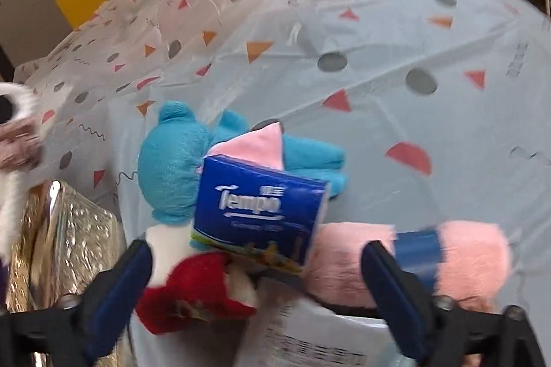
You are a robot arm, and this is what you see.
The range from the camera to the red plush is 14.8 centimeters.
The range from the camera to the blue tissue pack is 15.1 centimeters.
The width of the blue tissue pack is 7.1 centimeters.
